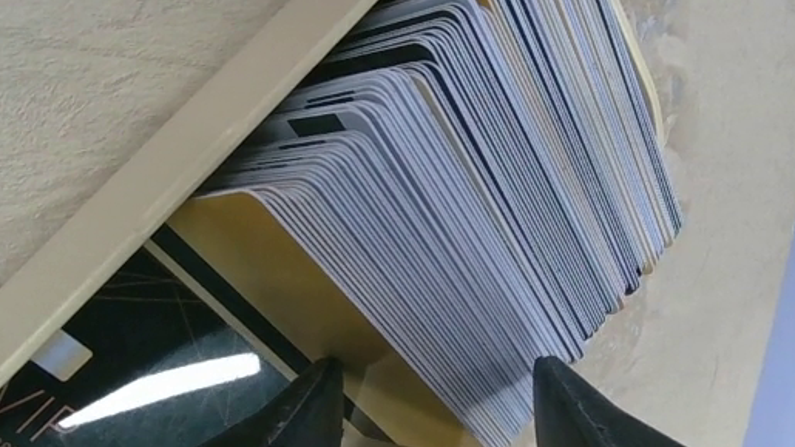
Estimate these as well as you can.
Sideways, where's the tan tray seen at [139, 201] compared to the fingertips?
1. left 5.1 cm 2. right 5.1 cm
1. left 5.1 cm
